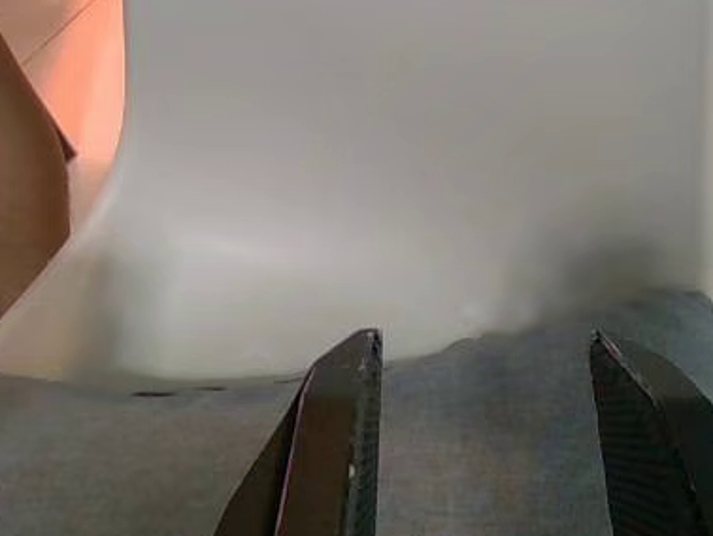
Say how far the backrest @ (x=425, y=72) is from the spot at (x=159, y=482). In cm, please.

21.5cm

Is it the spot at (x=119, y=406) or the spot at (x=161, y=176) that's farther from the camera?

the spot at (x=161, y=176)

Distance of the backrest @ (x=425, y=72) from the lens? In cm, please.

36.3cm

